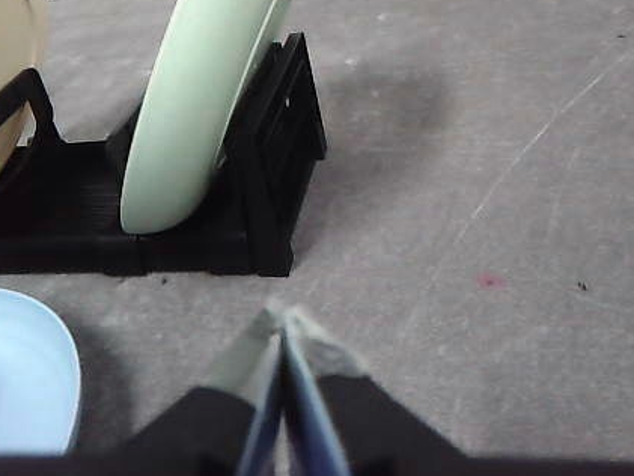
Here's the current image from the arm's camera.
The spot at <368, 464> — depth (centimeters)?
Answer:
7.4
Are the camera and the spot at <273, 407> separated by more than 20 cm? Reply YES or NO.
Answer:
NO
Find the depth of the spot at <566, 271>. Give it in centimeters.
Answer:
30.0
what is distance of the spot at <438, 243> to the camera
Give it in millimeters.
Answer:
330
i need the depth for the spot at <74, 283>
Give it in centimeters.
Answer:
35.6
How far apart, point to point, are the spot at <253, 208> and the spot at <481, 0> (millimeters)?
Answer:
346
